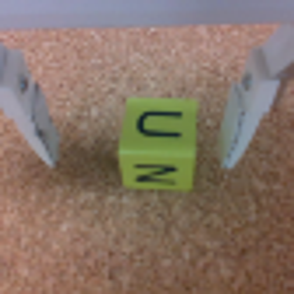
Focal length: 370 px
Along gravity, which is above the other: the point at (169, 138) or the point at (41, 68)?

The point at (169, 138)

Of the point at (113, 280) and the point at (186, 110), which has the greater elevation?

The point at (186, 110)

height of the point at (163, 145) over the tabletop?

3.4 cm

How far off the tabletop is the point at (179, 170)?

2.1 cm

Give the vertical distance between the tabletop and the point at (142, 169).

2.1 cm

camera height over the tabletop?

17.3 cm

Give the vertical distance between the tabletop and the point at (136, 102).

3.4 cm

